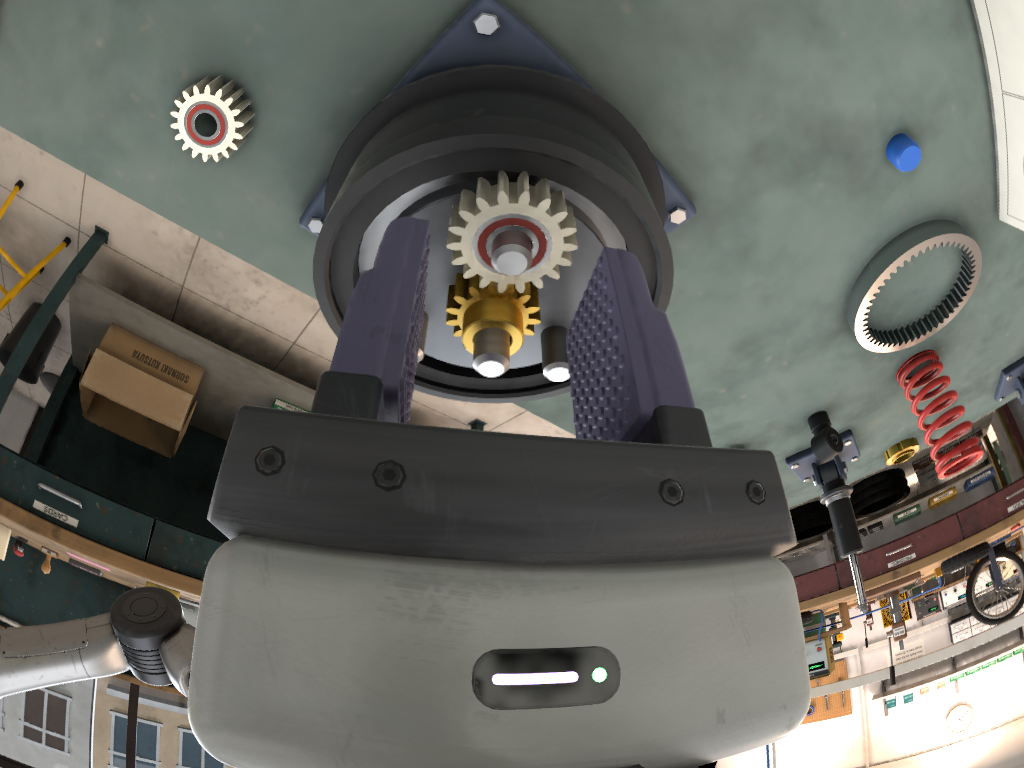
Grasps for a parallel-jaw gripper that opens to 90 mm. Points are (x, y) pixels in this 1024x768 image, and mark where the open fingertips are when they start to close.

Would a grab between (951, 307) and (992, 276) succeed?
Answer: No

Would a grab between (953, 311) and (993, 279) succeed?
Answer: No

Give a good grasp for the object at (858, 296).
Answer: [[949, 257], [980, 229]]

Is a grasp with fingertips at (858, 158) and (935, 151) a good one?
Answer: Yes

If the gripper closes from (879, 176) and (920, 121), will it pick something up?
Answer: Yes

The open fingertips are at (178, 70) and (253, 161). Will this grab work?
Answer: Yes

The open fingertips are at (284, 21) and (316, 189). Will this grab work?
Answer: No

